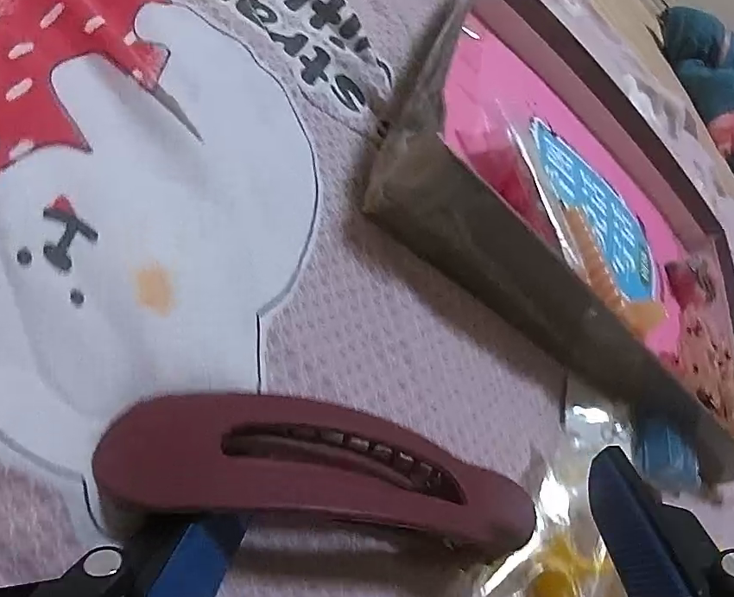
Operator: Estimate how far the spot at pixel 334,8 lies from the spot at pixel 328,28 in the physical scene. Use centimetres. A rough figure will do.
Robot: about 1 cm
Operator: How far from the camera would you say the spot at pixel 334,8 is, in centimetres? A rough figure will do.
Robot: about 20 cm
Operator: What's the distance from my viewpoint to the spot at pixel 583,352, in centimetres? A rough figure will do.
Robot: about 20 cm
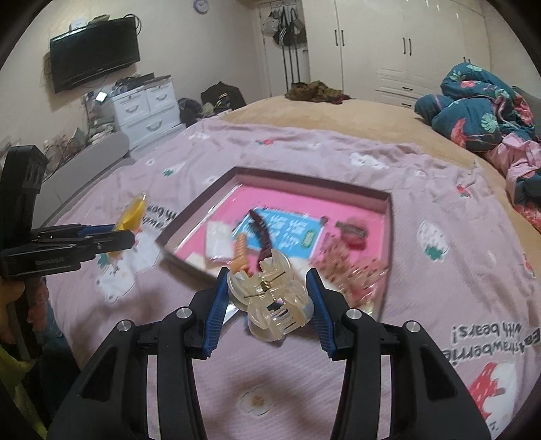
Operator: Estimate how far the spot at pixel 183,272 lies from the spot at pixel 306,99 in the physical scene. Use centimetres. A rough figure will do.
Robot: about 133 cm
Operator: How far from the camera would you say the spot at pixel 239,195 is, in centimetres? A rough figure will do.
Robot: about 40 cm
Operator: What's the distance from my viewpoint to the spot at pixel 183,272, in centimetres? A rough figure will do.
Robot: about 27 cm
